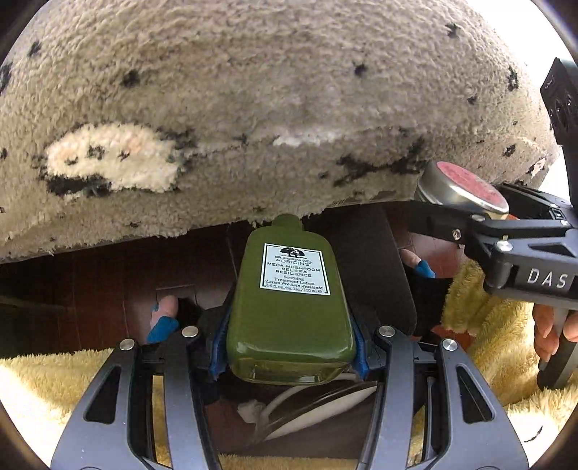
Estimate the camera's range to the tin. Approximately 89 millimeters
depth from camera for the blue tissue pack Blue tissue pack not visible
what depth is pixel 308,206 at Approximately 193 millimeters
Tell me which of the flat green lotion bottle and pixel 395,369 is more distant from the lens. The flat green lotion bottle
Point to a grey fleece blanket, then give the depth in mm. 253,109, 89 millimeters
